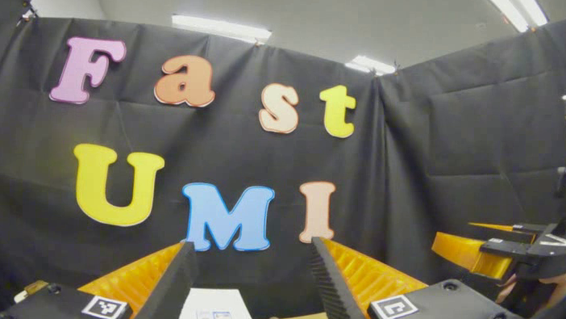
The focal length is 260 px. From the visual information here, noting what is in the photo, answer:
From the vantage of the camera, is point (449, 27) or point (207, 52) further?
point (449, 27)

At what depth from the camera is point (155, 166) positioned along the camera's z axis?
87.0 cm

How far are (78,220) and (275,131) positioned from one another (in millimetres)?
912

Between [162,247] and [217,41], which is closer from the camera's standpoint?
[162,247]

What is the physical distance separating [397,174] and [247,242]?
74.6cm

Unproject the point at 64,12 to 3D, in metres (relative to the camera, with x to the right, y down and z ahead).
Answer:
(-2.311, -1.692, 1.535)

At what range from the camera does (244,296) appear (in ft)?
3.168

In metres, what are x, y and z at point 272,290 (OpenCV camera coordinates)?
(-0.026, 0.666, 1.013)

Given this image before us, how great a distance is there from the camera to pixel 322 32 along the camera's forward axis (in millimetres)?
3010

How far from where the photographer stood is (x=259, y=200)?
1.030 meters

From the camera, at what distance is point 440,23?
2.102 metres

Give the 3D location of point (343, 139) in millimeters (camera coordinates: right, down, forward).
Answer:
(297, -106, 1241)

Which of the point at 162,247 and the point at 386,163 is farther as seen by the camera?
the point at 386,163

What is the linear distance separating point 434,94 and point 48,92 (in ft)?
5.539

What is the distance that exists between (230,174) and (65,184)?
66.0 centimetres

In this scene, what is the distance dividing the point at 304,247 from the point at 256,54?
104.9 cm

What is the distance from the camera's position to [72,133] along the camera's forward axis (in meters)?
0.731

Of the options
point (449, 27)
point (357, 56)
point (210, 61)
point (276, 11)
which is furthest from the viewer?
point (357, 56)

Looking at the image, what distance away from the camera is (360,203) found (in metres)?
1.201

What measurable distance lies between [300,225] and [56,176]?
101.1cm

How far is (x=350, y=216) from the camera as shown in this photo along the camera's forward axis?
1.174 metres

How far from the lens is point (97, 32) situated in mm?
838

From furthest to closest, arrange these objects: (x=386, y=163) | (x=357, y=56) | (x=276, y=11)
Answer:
1. (x=357, y=56)
2. (x=276, y=11)
3. (x=386, y=163)
